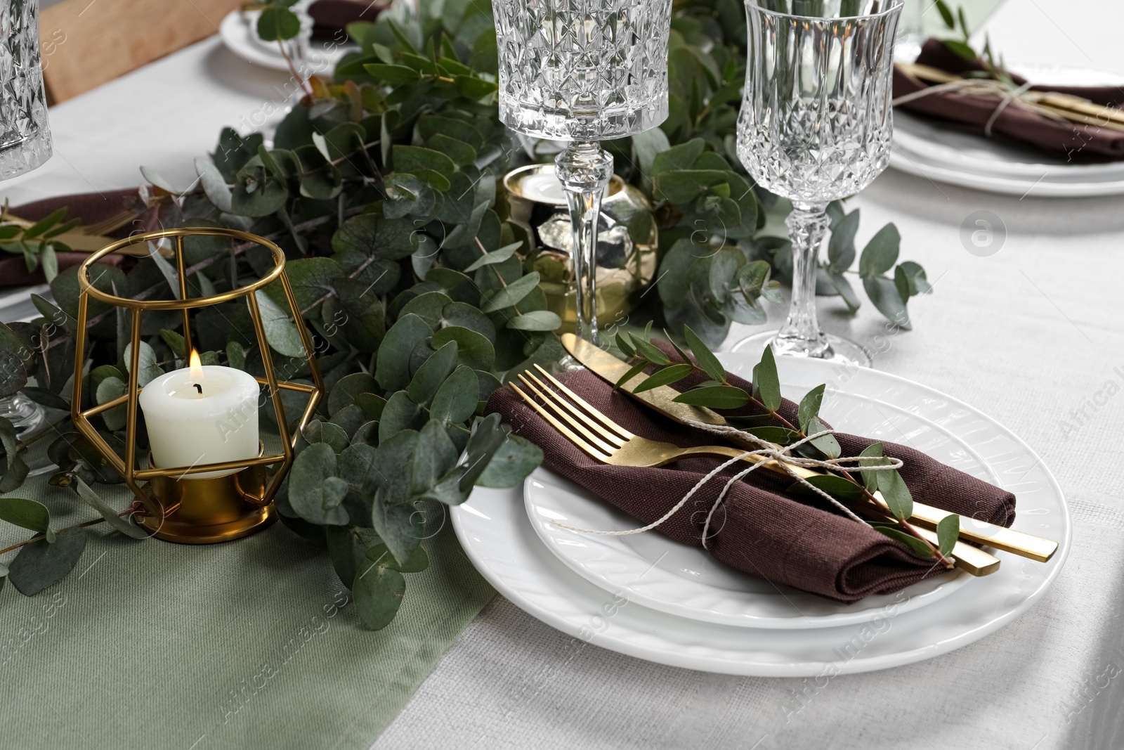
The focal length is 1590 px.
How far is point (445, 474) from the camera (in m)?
0.611
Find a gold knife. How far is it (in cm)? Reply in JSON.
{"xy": [702, 414], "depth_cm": 70.1}
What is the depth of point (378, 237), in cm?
77.6
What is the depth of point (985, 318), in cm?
84.6
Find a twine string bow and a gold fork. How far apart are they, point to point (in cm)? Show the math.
Twine string bow: at (767, 457), depth ≈ 65.5 cm
Gold fork: at (660, 452), depth ≈ 69.0 cm
Offset in the image plane ≈ 4.2 cm
Depth offset = 69.0 − 65.5 = 3.5 cm
Distance = √(offset in the image plane² + depth offset²) = √(4.2² + 3.5²) = 5.5 cm
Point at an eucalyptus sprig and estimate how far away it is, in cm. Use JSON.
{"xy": [785, 431], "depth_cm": 67.2}
